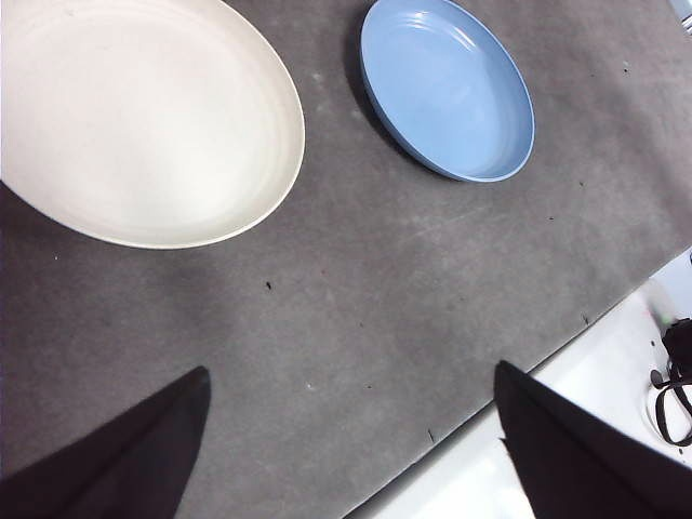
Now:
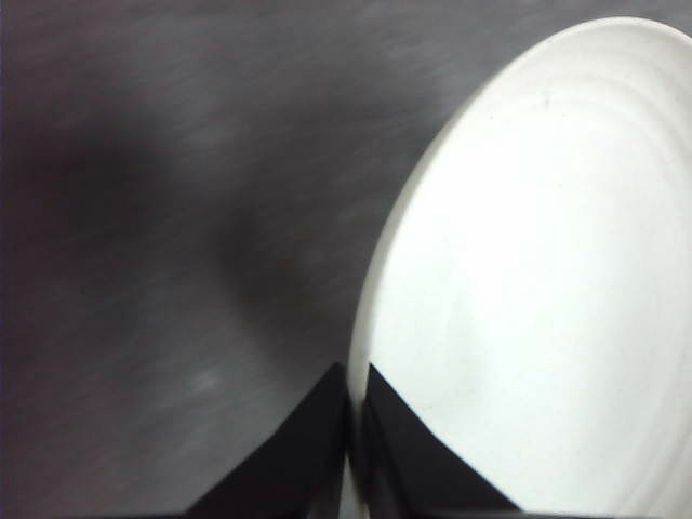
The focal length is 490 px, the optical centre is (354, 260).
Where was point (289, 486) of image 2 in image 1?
on the gripper
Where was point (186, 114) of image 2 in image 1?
out of view
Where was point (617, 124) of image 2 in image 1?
out of view
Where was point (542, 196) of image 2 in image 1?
out of view
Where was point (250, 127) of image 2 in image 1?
out of view
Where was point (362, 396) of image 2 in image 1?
on the gripper
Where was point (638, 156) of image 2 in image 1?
out of view
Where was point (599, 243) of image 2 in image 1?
out of view
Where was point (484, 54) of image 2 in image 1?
out of view
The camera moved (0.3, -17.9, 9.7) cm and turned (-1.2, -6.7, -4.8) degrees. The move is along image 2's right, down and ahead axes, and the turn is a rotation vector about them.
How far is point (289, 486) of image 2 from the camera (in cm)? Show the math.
Same point in image 1: it moves with the camera, so can't triangulate
Depth ≈ 7.3 cm
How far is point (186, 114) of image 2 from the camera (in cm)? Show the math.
Same point in image 1: out of view, so can't triangulate
Depth ≈ 28.4 cm
